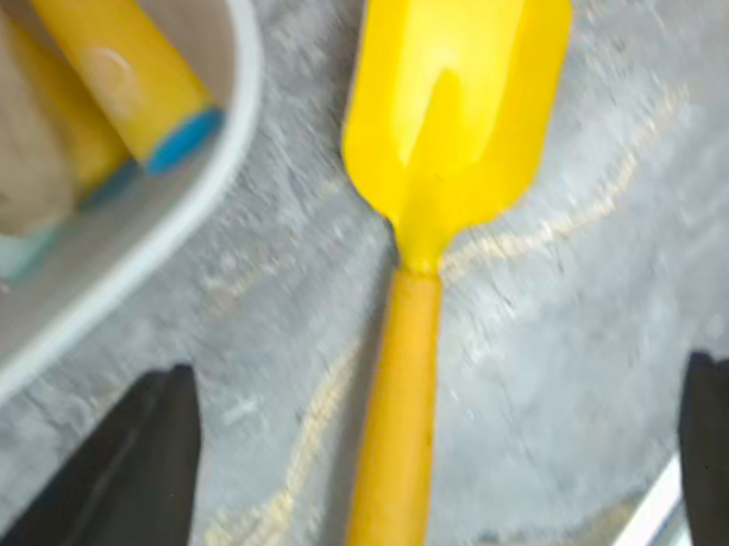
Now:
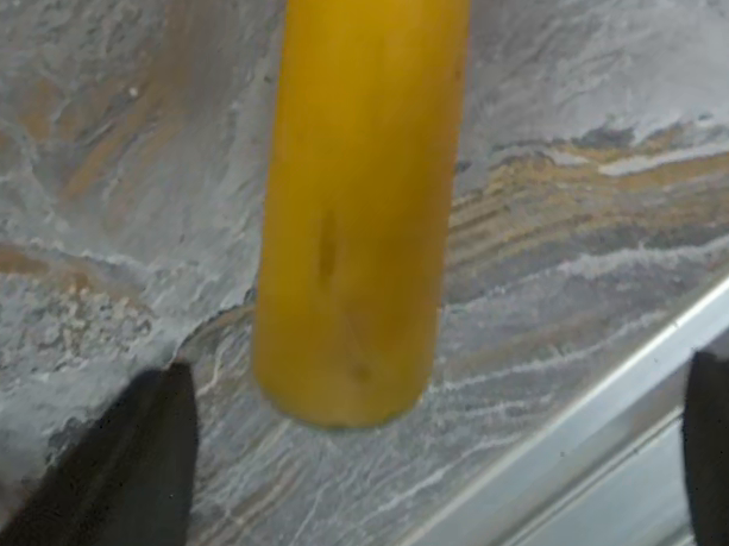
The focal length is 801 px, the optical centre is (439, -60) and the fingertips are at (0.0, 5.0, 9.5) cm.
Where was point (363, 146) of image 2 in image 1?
[397, 515]
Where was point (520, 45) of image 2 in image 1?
[447, 484]
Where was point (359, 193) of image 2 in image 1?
[392, 540]
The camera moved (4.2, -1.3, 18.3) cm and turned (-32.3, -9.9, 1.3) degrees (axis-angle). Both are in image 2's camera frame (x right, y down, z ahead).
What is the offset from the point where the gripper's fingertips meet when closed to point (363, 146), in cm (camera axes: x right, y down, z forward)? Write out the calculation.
Same point in image 1: (397, 515)
Lens distortion: small
With the camera's turn undone = (397, 515) rotated by (32.3, 9.9, -1.3) degrees = (540, -13)
Disparity in x = 540 - 363 = 177 px
Pixels from centre = 540 - 439 = 101 px
Depth = (focal length · move right - pixels from centre · move ahead) / disparity = (801 · 4.2 - 101 · 18.3) / 177 = (3364.2 - 1848.3) / 177 = 1515.9 / 177 = 8.6 cm
Right of the camera = (x - centre x) · depth / focal length = (363 - 439) · 8.6 / 801 = -0.8 cm
Down from the camera = (y - centre y) · depth / focal length = (146 - (-60)) · 8.6 / 801 = 2.2 cm
From the fingertips = (right, down, depth) - fingertips = (-0.8, 2.2, 8.6) - (0.0, 5.0, 9.5) = (-0.8, -2.8, -0.9) cm
Would closing now pinch that exact spot? no
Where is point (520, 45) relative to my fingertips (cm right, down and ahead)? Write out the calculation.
Same point in image 1: (447, 484)
Lens distortion: small, but non-square pixels can throw off triangulation
Depth ≈ 11.9 cm
Right of the camera = (x - centre x) · depth / focal length = (520 - 439) · 11.9 / 801 = 1.2 cm
Down from the camera = (y - centre y) · depth / focal length = (45 - (-60)) · 11.9 / 801 = 1.6 cm
From the fingertips = (right, down, depth) - fingertips = (1.2, 1.6, 11.9) - (0.0, 5.0, 9.5) = (1.2, -3.4, 2.4) cm
Would closing now pinch that exact spot? no
